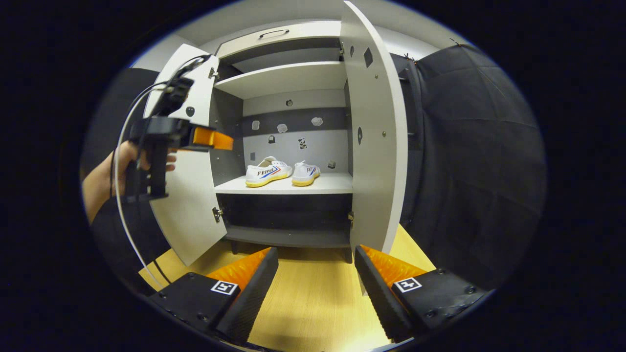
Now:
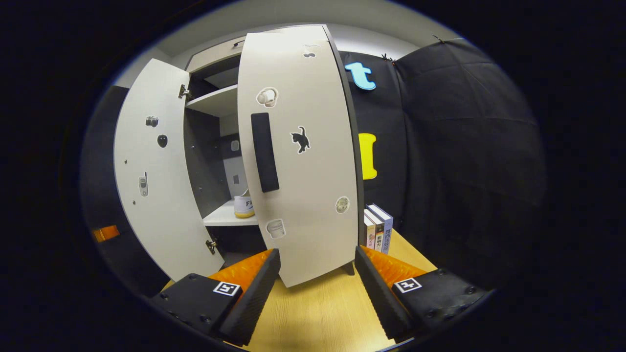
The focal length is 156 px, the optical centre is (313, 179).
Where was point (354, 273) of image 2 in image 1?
[351, 262]
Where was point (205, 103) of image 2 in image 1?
[232, 85]
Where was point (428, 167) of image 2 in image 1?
[442, 166]
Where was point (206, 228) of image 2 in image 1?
[216, 195]
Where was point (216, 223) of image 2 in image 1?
[226, 190]
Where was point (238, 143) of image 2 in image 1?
[259, 124]
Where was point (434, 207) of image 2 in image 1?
[443, 208]
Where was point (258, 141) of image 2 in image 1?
moved
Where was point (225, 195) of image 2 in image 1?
[241, 169]
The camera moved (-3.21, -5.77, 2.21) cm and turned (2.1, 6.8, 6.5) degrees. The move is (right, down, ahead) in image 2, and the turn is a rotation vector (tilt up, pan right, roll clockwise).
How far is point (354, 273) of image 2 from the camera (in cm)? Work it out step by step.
Same point in image 1: (351, 262)
Lens distortion: too large to triangulate
Estimated depth ~ 47.4 cm
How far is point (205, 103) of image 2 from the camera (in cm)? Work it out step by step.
Same point in image 1: (232, 85)
Lens distortion: too large to triangulate
Estimated depth ~ 38.3 cm
